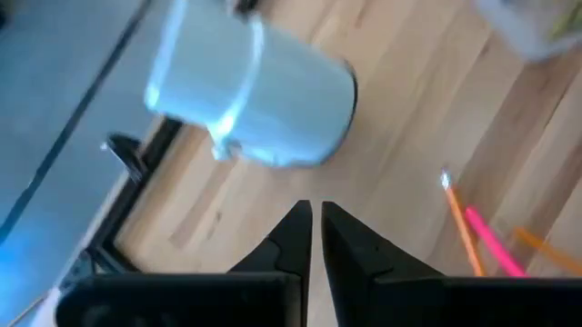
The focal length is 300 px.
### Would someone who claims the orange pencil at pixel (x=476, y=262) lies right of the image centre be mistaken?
no

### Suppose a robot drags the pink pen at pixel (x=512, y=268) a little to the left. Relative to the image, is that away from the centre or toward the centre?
toward the centre

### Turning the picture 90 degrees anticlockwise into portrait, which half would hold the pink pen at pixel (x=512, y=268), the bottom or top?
top

